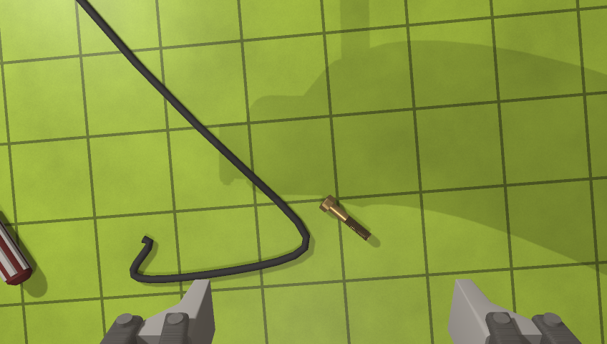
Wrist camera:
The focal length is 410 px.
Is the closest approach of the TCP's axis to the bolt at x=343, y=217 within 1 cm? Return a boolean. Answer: False
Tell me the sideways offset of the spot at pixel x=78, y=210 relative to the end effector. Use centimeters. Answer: Left: 15.5 cm
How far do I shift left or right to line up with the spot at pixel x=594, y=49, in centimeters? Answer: Right: 16.8 cm
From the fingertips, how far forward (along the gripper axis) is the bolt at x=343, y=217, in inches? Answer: 4.0 in
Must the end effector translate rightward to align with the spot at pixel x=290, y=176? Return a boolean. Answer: False
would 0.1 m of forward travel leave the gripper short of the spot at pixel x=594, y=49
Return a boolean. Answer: True
